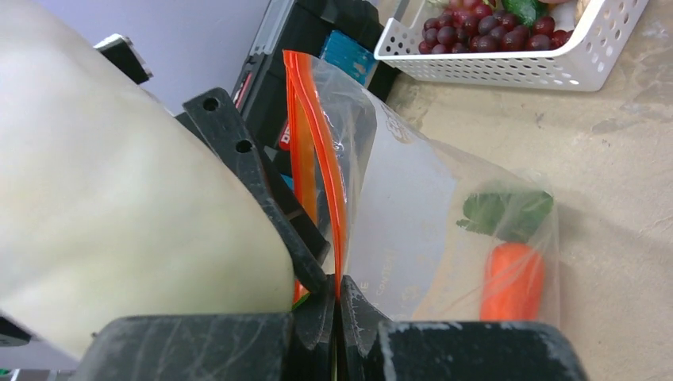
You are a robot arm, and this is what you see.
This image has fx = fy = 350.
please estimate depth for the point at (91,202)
Looks like 67 millimeters.
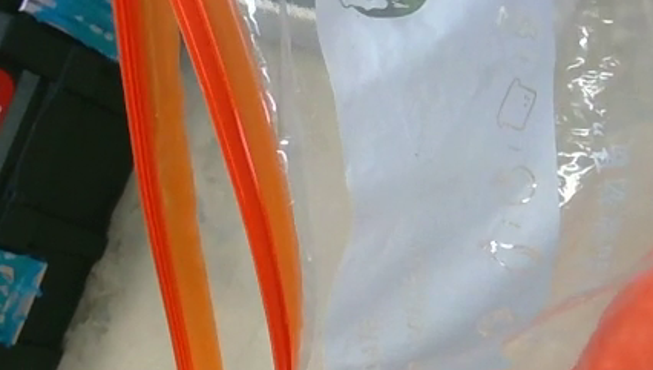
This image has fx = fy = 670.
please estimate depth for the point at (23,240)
Looks like 460 millimeters.
